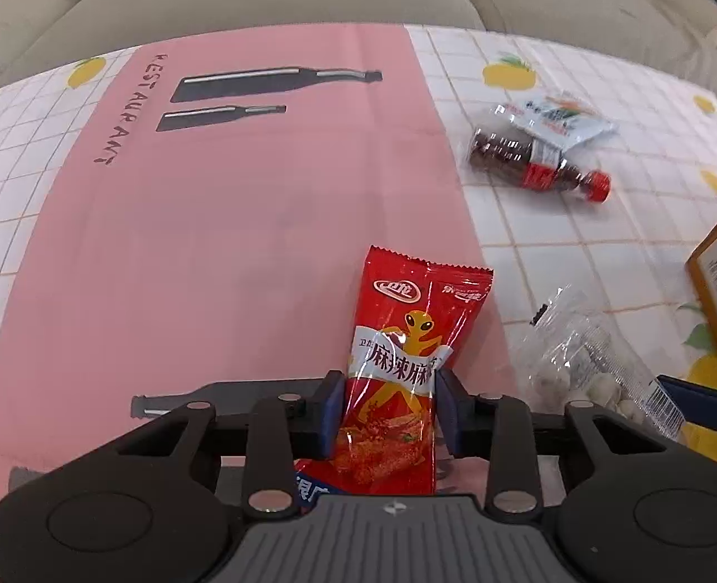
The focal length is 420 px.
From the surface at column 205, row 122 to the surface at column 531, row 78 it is twenty-nine centimetres.
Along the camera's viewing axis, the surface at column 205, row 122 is twenty-seven centimetres out.
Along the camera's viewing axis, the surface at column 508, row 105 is twenty-six centimetres out.
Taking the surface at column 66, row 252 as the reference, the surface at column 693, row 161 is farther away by eight centimetres.
